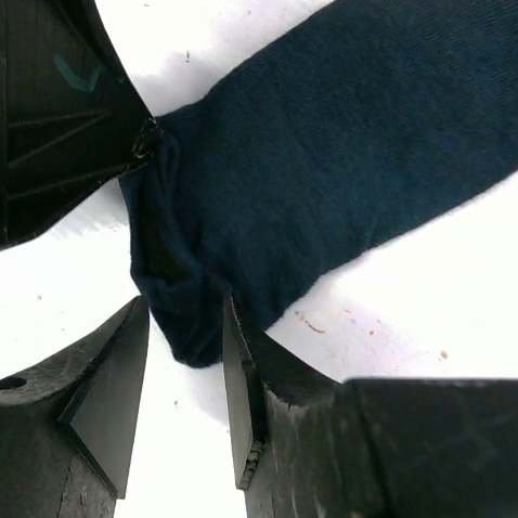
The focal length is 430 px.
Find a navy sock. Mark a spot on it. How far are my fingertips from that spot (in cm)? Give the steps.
Where the fingertips would meet: at (184, 308), depth ≈ 14.9 cm
Navy sock: at (389, 108), depth ≈ 14.5 cm
Forward = object depth − fingertip depth = 14.5 − 14.9 = -0.4 cm
Right of the fingertips ≈ 7.0 cm
Down from the fingertips ≈ -6.9 cm
Straight-line distance = √(forward² + right² + down²) = √((-0.4)² + 7.0² + (-6.9)²) = 9.8 cm
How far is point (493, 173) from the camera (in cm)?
14.3
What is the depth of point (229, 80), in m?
0.154
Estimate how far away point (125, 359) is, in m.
0.112
